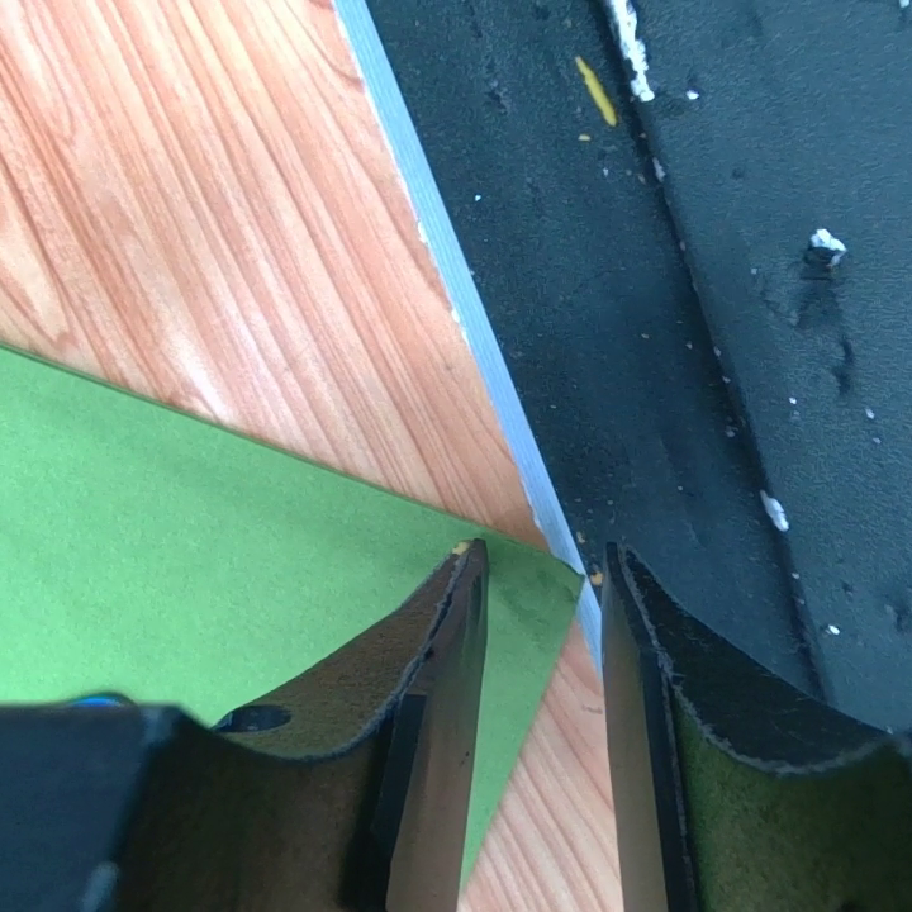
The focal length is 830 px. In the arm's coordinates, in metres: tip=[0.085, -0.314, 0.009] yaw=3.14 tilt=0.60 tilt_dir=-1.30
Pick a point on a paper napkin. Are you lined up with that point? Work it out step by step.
Paper napkin: pixel (12, 514)
Spot straight below the gripper: (548, 561)
Gap right in the picture ≈ -0.111 m
Gap up in the picture ≈ 0.003 m
Picture right, in the arm's axes = (cos(yaw), sin(yaw)) = (cos(3.14), sin(3.14)) = (-1.000, 0.002)
Picture up, in the arm's axes = (-sin(yaw), cos(yaw)) = (-0.002, -1.000)
Move = gap right · picture right + gap up · picture up = -0.111 · (-1.000, 0.002) + 0.003 · (-0.002, -1.000) = (0.111, -0.003) m
Target = tip + move = (0.085, -0.314) + (0.111, -0.003) = (0.196, -0.317) m
Distance to move = √(0.111² + (-0.003)²) = 0.111 m
Lined up (within 0.02 m)? 0.111 ≥ 0.02, so no
